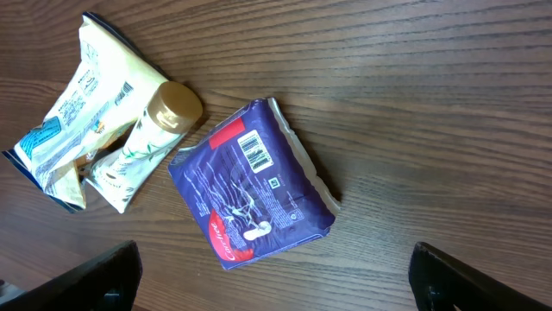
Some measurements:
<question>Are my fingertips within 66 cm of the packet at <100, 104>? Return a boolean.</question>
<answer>true</answer>
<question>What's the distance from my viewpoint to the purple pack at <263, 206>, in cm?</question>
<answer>24.0 cm</answer>
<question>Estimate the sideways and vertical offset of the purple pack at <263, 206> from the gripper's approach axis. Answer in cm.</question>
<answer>left 0.9 cm / down 6.9 cm</answer>
